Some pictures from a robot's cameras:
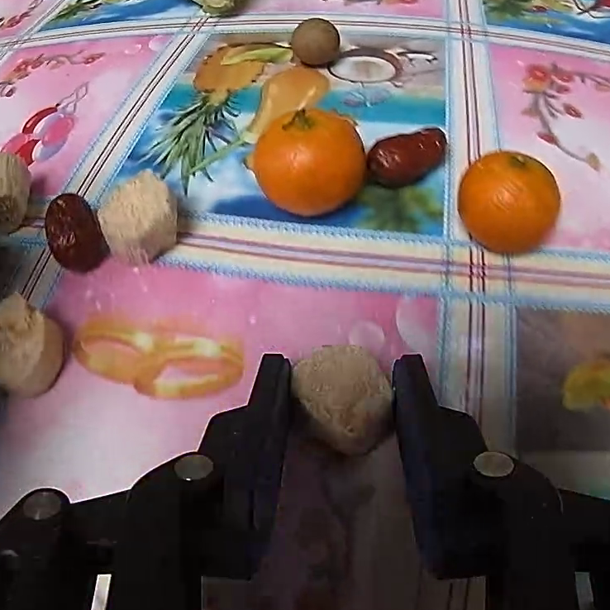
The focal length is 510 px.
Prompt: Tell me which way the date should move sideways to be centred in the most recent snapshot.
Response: left

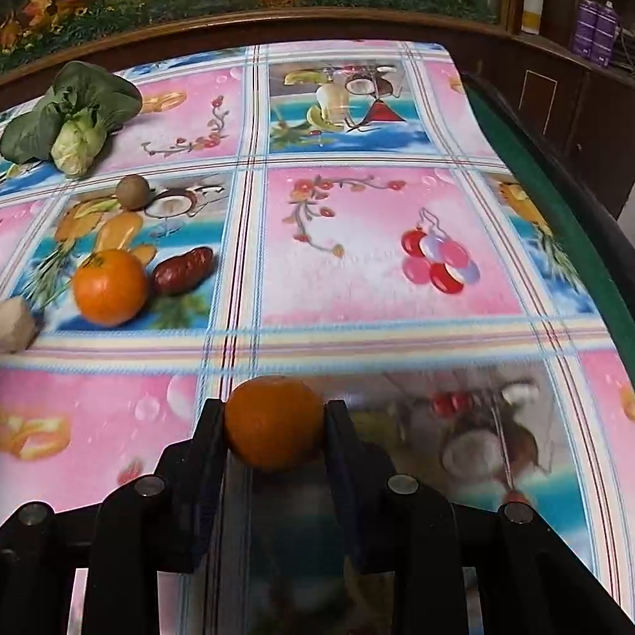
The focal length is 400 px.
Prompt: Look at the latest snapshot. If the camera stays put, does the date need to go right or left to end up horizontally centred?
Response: right

